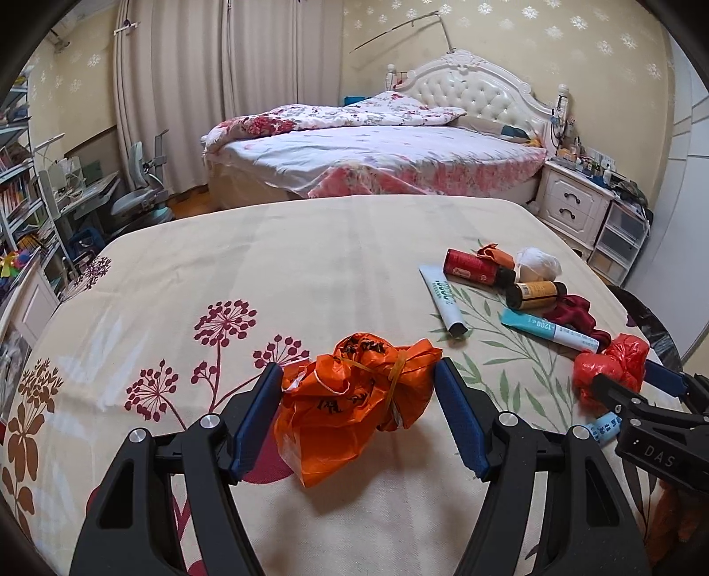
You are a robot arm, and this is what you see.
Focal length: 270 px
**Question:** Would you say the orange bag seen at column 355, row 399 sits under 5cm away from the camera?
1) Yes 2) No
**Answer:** 2)

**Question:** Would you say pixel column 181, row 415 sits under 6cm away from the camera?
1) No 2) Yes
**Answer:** 1)

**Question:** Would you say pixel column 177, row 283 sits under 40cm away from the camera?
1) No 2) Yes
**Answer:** 2)

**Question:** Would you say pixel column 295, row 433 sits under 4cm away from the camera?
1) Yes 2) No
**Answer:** 2)

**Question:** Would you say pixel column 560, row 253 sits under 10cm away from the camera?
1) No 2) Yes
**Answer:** 1)

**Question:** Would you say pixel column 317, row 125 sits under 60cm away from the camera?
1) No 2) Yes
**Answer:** 1)

